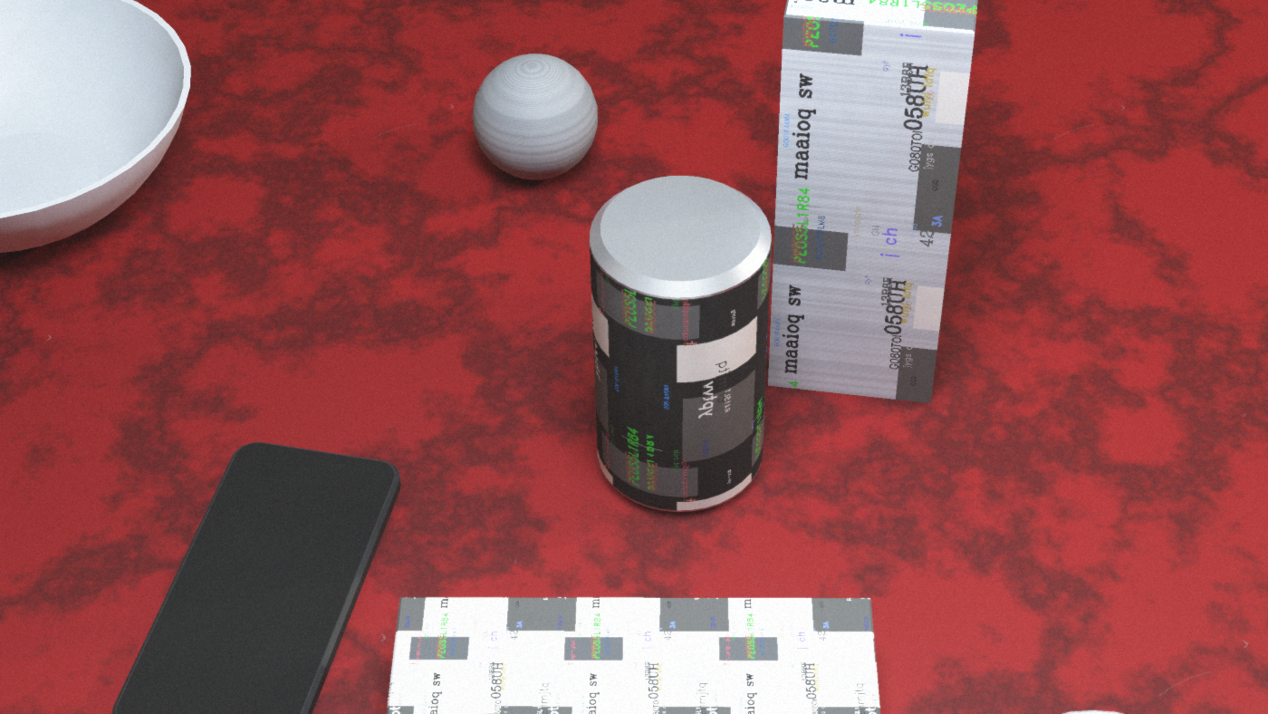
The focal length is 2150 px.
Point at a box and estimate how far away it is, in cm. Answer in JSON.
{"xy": [866, 191], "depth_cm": 80.9}
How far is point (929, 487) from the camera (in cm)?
84.9
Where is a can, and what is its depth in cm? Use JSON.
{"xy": [680, 341], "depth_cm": 77.1}
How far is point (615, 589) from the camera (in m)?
0.815
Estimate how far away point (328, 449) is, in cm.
86.8
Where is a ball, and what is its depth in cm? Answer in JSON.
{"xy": [534, 116], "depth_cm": 94.6}
